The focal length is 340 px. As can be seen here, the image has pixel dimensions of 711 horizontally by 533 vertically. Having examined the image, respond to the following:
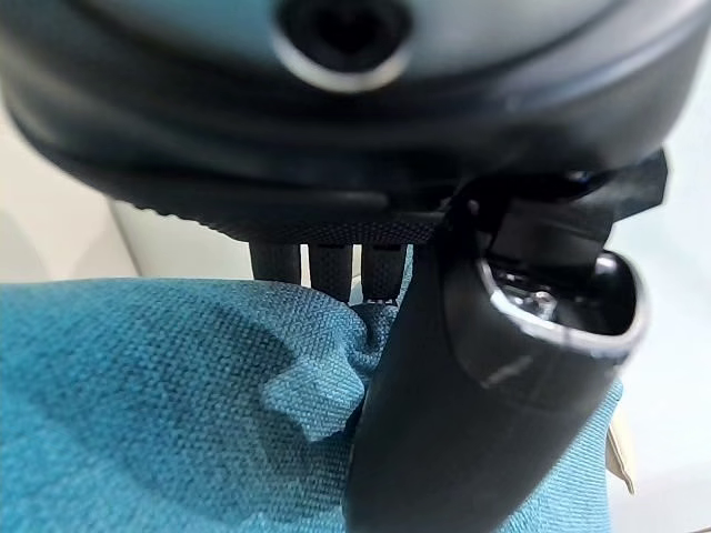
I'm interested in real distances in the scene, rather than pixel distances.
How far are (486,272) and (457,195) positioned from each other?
16 mm

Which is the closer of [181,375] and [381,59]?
[381,59]

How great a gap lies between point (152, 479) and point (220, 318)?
36 mm

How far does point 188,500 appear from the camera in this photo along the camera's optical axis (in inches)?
2.92

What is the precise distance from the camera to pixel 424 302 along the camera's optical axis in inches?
2.76

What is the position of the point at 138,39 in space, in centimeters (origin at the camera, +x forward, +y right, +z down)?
(4.4, -3.1, -3.2)

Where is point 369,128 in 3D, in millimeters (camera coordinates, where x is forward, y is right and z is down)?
(54, 0, -24)

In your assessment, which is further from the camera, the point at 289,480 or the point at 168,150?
the point at 289,480

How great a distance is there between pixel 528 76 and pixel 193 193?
2.35 inches

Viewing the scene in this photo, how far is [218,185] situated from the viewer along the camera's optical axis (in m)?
0.062

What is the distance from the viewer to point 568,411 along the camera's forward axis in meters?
0.063

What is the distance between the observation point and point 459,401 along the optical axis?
6.6 cm

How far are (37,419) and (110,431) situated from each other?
1.3cm

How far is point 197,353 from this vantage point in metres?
0.079

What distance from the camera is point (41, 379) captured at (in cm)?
6.8

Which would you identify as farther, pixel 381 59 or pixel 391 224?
pixel 391 224

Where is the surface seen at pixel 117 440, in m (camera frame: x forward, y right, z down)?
(0.071, -0.054, 0.034)

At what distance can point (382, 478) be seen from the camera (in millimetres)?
82

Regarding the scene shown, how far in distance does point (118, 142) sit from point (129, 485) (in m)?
0.067

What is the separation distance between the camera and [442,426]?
0.070m
